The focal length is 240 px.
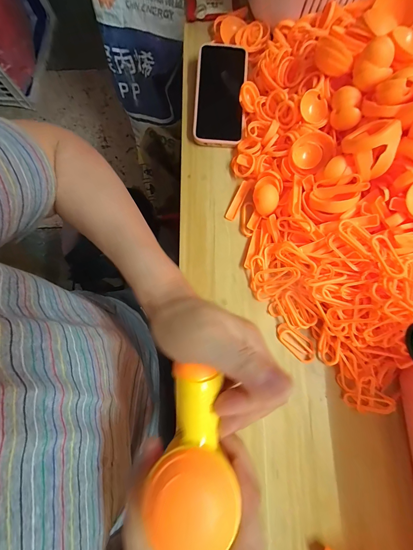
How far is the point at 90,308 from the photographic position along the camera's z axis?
27.4 centimetres

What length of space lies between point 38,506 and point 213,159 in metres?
0.429

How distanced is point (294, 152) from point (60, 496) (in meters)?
0.436

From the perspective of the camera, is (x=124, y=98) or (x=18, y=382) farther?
(x=124, y=98)

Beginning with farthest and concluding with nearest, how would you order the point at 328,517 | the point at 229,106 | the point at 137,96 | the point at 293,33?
the point at 137,96 > the point at 229,106 > the point at 293,33 > the point at 328,517

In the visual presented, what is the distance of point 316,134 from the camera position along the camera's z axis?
322 mm

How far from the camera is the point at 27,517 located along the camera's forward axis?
16.1 cm

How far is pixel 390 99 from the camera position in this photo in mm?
279

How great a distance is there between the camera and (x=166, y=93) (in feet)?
2.500

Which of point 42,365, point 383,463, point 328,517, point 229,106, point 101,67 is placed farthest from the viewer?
point 101,67

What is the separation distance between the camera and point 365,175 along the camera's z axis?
0.952 feet

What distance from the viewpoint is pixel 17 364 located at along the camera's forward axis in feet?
0.550

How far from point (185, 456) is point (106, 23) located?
3.403ft

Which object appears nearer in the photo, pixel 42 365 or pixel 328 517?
pixel 42 365

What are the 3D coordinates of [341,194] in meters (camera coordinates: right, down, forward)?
(0.175, -0.104, 0.310)

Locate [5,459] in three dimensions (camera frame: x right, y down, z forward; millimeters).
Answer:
(-132, 121, 157)

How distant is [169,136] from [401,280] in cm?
64.8

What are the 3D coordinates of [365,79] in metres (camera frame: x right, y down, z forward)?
(0.197, -0.242, 0.296)

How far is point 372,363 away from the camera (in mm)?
292

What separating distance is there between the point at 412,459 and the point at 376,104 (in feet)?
1.491

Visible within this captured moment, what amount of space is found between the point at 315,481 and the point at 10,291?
0.393 m

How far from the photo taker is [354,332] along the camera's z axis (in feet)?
0.939

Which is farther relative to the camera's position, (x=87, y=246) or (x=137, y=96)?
(x=137, y=96)
